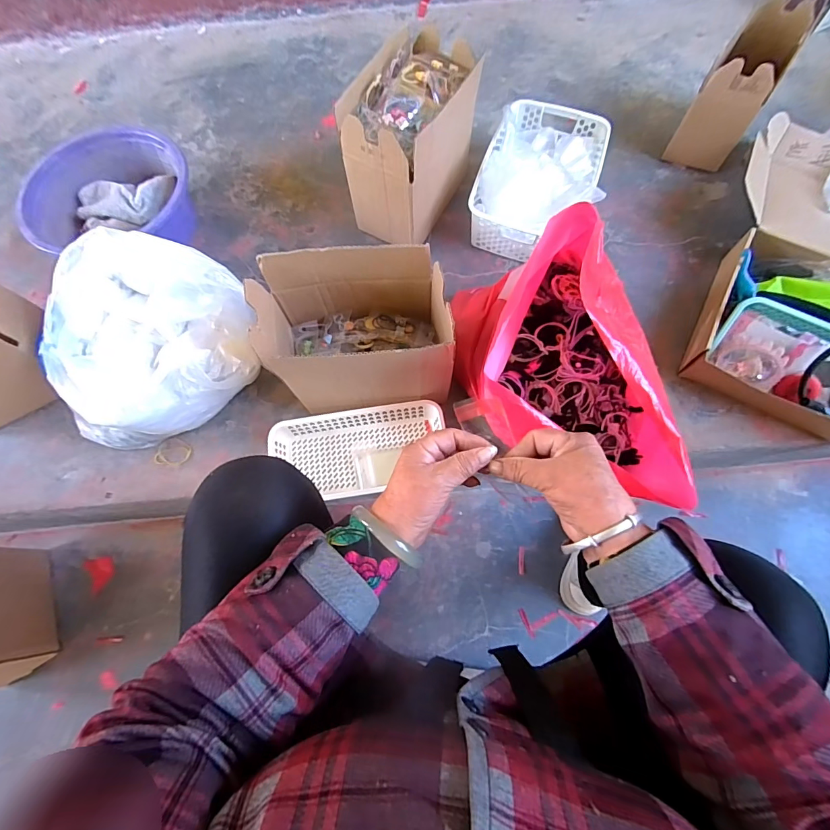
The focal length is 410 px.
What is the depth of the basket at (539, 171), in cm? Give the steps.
Endpoints: (521, 99), (521, 263)
Real size ≈ 29.6 cm
Apparent size = 263 − 99 = 164 px
Depth = focal length × real size ÷ apparent size = 410 × 29.6 ÷ 164 = 74.0 cm
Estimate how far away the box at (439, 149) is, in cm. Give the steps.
Endpoints: (424, 27), (388, 243)
Real size ≈ 38.2 cm
Apparent size = √((424 − 388)² + (243 − 27)²) = 219 px
Depth = focal length × real size ÷ apparent size = 410 × 38.2 ÷ 219 = 71.5 cm
